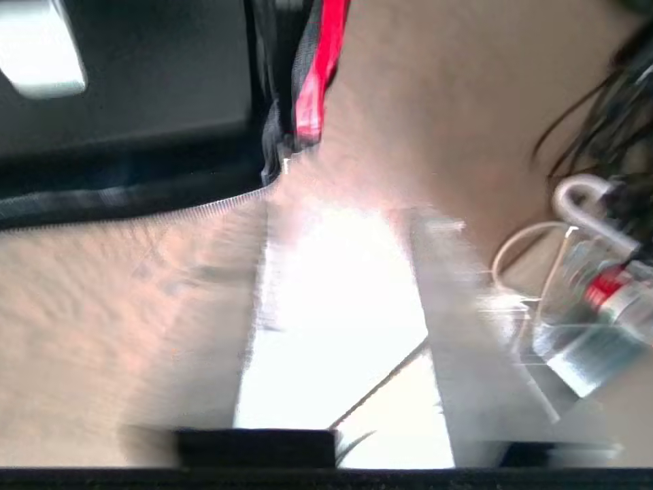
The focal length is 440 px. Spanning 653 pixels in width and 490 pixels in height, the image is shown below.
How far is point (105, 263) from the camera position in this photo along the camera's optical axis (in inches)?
14.30

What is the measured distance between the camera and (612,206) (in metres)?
0.58

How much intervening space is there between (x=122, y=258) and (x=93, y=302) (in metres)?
0.06

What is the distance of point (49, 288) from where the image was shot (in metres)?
0.36

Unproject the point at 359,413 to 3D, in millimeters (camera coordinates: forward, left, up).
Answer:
(674, -49, -258)

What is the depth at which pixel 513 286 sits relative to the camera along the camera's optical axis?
63.7cm

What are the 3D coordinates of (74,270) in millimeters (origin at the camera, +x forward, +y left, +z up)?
(360, 213, -22)

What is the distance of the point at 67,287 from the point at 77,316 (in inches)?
1.46

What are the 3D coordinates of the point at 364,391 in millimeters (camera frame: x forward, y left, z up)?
(655, -56, -218)

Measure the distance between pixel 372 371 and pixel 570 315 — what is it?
36.6 cm

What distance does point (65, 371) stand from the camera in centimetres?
43.0

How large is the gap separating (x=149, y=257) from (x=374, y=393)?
1.406 feet

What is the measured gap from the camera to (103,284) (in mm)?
376

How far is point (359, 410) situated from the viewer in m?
0.67

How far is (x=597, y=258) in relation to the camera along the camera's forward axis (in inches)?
26.79

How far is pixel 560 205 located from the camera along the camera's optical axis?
0.57 meters
